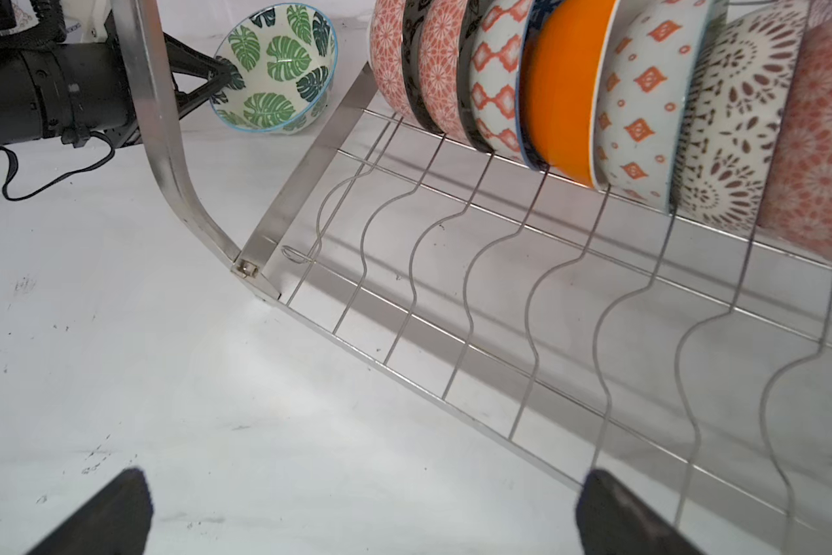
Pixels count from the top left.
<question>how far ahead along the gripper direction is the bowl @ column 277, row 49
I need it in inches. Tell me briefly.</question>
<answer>About 15.4 inches.</answer>
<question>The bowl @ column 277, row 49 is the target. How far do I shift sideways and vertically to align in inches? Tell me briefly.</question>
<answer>3.3 inches to the left and 2.3 inches up, then it's aligned.</answer>
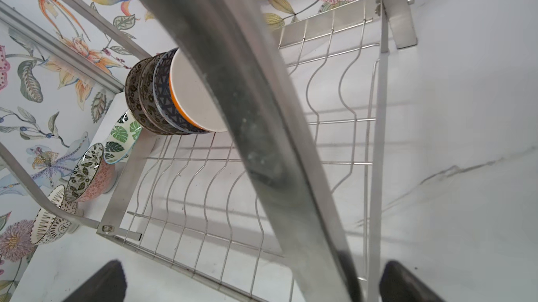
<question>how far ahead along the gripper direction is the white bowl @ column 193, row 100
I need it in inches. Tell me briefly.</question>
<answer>About 8.7 inches.</answer>
